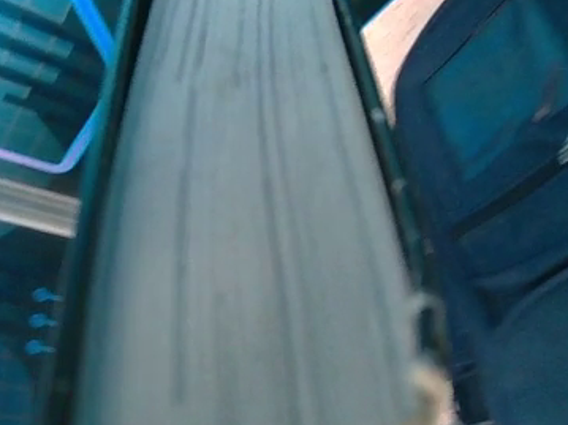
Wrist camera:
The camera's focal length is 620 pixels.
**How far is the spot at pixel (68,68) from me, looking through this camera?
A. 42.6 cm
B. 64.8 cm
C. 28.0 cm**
B

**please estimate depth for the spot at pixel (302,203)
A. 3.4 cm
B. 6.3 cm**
B

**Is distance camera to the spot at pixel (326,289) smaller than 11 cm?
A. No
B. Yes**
B

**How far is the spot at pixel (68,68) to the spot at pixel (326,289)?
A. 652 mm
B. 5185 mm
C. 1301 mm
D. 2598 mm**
A

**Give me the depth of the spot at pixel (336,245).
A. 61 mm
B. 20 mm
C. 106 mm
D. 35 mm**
A

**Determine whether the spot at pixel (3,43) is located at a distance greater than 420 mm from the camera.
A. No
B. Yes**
B

